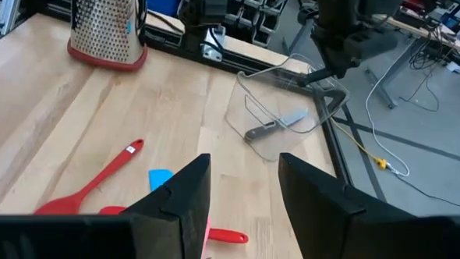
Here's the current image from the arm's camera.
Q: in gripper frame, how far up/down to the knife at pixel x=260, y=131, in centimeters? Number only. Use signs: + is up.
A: -14.9
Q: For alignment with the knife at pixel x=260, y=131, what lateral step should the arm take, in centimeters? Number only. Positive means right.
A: +7.4
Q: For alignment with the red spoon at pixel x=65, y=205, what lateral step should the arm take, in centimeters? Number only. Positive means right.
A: -20.7
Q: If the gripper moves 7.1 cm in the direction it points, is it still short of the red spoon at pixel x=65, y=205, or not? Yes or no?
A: Yes.
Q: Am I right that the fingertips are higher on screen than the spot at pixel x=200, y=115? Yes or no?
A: No.
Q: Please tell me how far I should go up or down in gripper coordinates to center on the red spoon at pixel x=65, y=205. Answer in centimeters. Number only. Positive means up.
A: -15.5
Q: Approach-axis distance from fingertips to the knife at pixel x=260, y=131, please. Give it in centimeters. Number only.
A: 38.9
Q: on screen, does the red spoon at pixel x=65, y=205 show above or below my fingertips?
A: Below.
